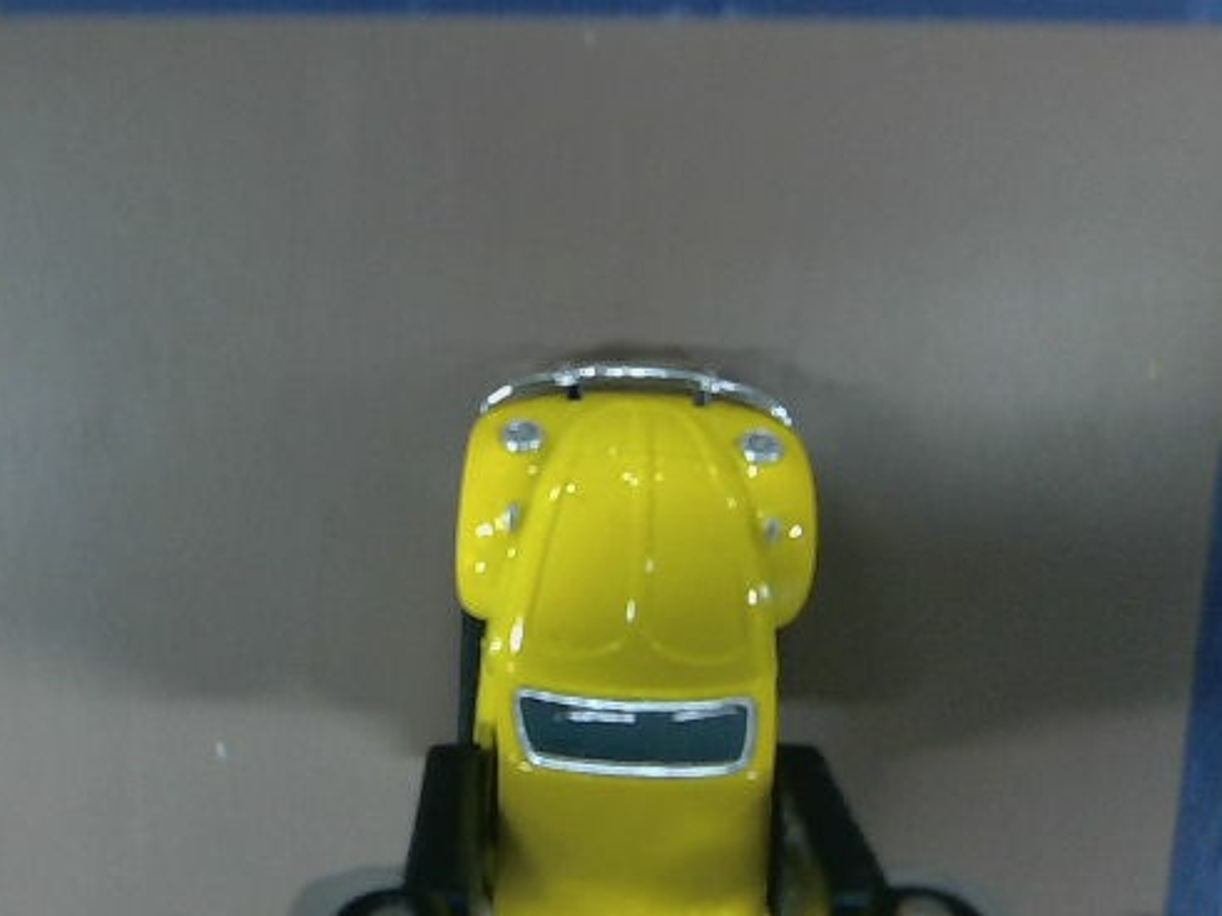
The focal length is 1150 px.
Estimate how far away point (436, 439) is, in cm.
16.5
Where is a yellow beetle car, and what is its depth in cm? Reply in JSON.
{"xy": [638, 533], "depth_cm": 13.4}
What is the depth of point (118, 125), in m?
0.158
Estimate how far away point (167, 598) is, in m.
0.170
